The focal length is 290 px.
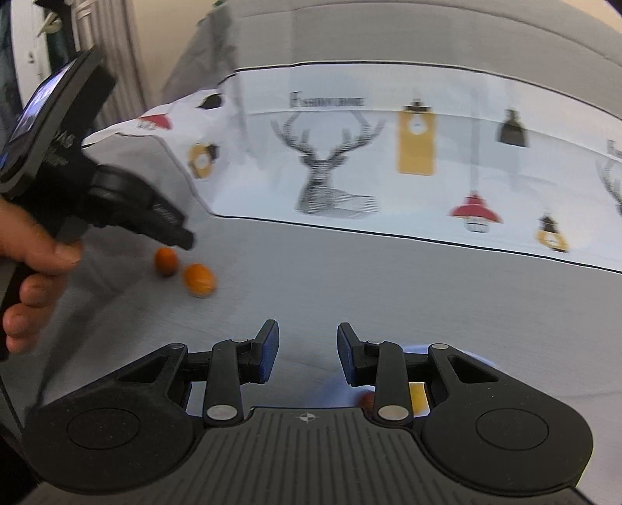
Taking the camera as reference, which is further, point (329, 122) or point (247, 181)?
point (247, 181)

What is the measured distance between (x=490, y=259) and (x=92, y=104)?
42.6 cm

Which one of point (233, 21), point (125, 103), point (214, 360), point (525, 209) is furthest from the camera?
point (125, 103)

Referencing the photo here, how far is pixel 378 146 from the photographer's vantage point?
0.45 m

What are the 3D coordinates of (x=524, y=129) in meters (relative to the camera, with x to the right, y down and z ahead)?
(0.359, -0.215, 0.348)

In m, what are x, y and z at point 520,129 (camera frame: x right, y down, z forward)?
(0.352, -0.215, 0.351)

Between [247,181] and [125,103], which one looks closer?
[247,181]

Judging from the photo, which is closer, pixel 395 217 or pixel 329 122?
pixel 395 217

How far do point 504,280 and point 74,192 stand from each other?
41.5 cm

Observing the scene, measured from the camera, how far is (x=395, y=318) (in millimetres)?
284

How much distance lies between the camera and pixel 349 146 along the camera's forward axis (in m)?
0.46

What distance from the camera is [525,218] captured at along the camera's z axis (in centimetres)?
36.0

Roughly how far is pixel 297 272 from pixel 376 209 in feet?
0.54

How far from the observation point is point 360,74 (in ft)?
1.39

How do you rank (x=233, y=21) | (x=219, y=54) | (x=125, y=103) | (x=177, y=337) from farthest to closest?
(x=125, y=103)
(x=219, y=54)
(x=233, y=21)
(x=177, y=337)

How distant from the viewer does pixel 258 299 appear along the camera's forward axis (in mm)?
321

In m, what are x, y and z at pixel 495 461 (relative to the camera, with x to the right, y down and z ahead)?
(0.034, 0.036, 0.035)

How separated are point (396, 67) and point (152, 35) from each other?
32.03 inches

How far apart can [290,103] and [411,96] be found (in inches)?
8.39

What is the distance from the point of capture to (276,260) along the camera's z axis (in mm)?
370

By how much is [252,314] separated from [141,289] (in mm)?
168

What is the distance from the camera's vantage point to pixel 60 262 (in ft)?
0.40

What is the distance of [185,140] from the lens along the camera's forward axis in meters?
0.41
